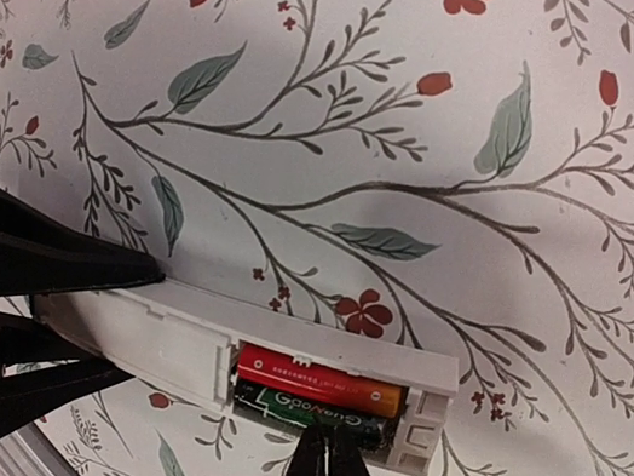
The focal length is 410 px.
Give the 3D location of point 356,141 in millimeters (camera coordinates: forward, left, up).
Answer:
(110, -11, 26)

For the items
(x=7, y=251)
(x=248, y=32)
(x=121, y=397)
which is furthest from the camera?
(x=121, y=397)

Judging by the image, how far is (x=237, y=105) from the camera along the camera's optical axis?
0.120 metres

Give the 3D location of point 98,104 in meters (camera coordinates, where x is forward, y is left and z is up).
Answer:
(0.138, 0.084, 0.051)

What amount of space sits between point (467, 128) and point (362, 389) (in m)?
0.071

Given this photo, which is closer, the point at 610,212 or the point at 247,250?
the point at 610,212

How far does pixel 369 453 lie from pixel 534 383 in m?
0.051

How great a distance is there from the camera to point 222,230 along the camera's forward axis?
0.416 ft

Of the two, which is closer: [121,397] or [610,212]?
[610,212]

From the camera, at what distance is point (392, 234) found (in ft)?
0.363

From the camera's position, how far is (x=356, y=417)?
96mm

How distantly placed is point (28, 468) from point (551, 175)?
324 millimetres

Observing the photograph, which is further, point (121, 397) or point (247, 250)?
point (121, 397)

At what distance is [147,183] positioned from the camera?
13.4cm

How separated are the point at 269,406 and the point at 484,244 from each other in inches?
2.81

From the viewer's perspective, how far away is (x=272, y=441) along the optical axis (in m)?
0.132

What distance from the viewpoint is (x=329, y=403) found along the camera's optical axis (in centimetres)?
9.8

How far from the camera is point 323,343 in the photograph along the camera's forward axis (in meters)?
0.105

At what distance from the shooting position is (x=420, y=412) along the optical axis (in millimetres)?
92

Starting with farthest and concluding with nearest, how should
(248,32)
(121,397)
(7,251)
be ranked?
(121,397) > (248,32) > (7,251)

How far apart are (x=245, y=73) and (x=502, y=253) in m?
0.091

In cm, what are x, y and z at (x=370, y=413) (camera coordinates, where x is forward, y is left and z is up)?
(9.5, -1.3, -4.3)
